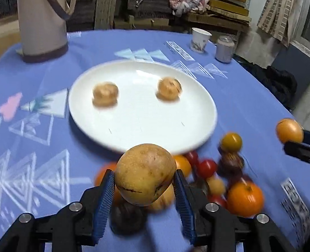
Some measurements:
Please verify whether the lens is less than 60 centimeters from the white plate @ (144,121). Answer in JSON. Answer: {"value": true}
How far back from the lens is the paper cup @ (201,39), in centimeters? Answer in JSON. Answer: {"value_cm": 57.0}
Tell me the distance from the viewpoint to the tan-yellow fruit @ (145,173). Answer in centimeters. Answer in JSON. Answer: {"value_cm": 10.5}
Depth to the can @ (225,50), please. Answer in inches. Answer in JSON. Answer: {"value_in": 21.4}
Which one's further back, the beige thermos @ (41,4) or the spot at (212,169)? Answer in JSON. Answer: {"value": "beige thermos @ (41,4)"}
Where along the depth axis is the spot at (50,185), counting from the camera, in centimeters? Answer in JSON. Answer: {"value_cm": 18.6}
